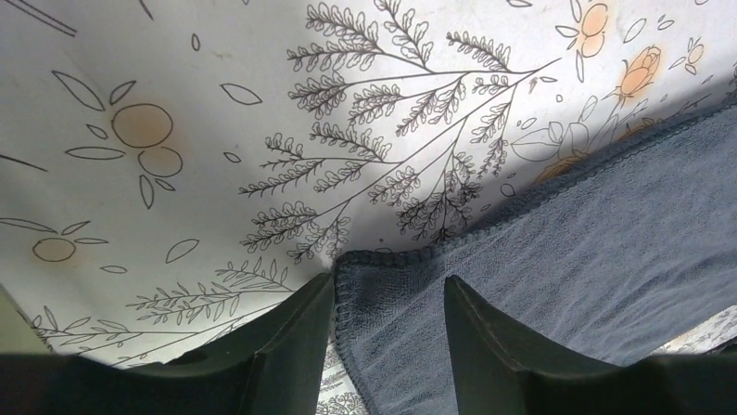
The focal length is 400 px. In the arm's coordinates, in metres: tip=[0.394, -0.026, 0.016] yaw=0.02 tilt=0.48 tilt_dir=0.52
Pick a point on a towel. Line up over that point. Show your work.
Towel: at (603, 233)
Where the gripper would land: (380, 267)
Error right in the picture: about 0.128 m
Error up in the picture: about -0.024 m (as if seen from straight overhead; perspective puts the point's pixel above the landing spot)
Picture right, in the arm's axes = (cos(yaw), sin(yaw)) = (cos(0.02), sin(0.02)) = (1.000, 0.020)
Picture up, in the arm's axes = (-sin(yaw), cos(yaw)) = (-0.020, 1.000)
Move = error right * picture right + error up * picture up = 0.128 * (1.000, 0.020) + (-0.024) * (-0.020, 1.000) = (0.128, -0.021) m
Target = tip + move = (0.394, -0.026) + (0.128, -0.021) = (0.522, -0.047) m
Distance to move = sqrt(0.128^2 + (-0.021)^2) = 0.130 m
Lined up to begin with (within 0.02 m)? 0.130 >= 0.02, so no
